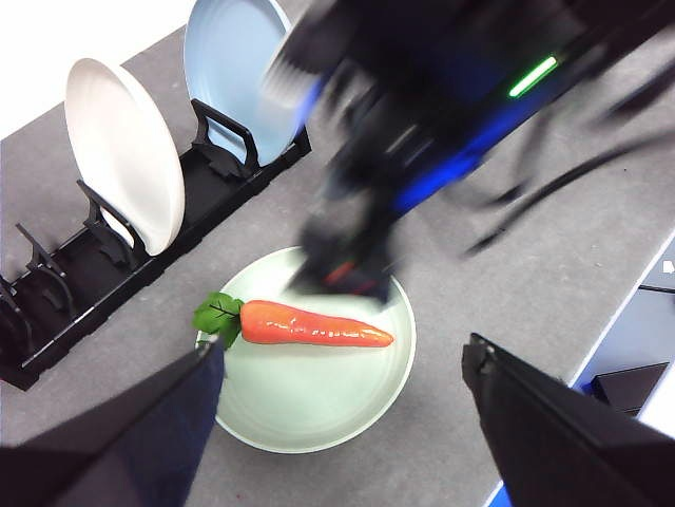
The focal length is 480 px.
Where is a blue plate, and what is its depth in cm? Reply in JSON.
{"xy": [233, 36], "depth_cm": 53.7}
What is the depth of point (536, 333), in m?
0.43
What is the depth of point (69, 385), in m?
0.46
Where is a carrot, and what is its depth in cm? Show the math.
Location: (268, 322)
Edge pixels: (242, 320), (385, 332)
Apparent size = √((385 - 242)² + (332 - 320)²) = 144 px
Real size ≈ 13.0 cm
Distance = focal length · real size / apparent size = 480 · 13.0 / 144 = 43.3 cm
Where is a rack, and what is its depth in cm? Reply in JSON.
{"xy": [74, 285], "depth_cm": 51.7}
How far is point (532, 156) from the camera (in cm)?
54.5
